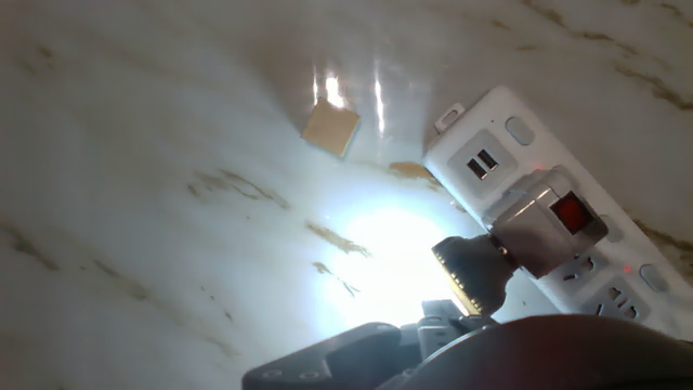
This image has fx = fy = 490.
I want to know how far pixel (x=78, y=216) is from the camera.

35.6 centimetres.

I want to know how far pixel (x=78, y=216) is from pixel (x=12, y=142).

7.1 centimetres.

What's the depth of pixel (x=258, y=309) in this frame?

35.6 centimetres.

Along the viewing direction, how far away is pixel (x=134, y=351)?

36.2 centimetres.

Find the distance between pixel (x=120, y=288) and the camera.

35.9 centimetres.

Depth to pixel (x=12, y=142), please.

35.5 centimetres.

Could you estimate how far pixel (x=22, y=367) is from the camera?

36.5 centimetres.

